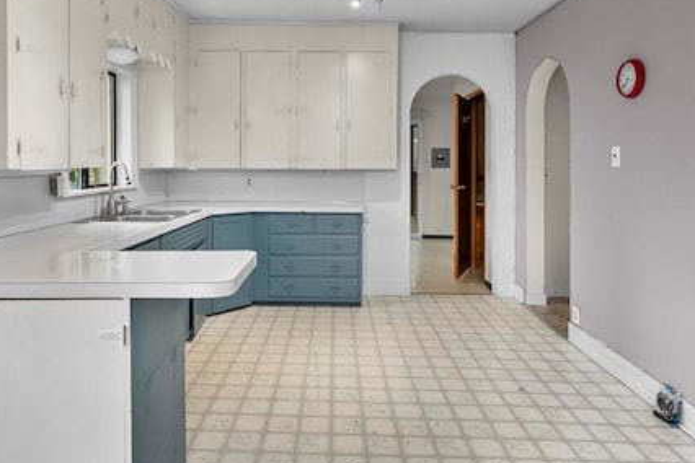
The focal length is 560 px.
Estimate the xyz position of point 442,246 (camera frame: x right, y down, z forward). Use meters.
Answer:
(1.56, 0.24, 9.22)

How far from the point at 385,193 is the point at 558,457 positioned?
10.6 feet

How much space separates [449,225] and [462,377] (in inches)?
279

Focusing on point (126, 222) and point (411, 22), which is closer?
point (126, 222)

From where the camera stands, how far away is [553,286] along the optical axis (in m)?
5.28

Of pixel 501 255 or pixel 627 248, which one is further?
pixel 501 255

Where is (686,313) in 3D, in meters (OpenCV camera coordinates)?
(1.64, 0.39, 2.77)

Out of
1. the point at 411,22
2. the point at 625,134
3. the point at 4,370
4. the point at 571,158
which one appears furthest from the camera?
the point at 411,22

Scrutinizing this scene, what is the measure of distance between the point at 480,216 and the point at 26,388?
496 centimetres

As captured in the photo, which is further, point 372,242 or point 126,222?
point 372,242

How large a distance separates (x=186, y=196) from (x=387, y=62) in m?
2.30

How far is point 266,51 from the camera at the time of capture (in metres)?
4.92

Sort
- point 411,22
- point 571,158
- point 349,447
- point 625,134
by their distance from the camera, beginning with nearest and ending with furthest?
point 349,447
point 625,134
point 571,158
point 411,22

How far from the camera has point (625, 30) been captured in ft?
10.6

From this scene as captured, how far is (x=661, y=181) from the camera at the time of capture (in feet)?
9.56

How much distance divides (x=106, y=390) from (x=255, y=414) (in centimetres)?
135

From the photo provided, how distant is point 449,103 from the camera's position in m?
10.0

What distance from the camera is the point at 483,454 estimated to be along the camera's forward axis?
8.33 ft

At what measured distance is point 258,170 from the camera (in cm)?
533

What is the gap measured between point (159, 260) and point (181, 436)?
76cm

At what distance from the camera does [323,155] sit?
506cm

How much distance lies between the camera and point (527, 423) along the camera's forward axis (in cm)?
284

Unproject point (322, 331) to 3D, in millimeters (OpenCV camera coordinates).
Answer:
(-197, 756, 4294)
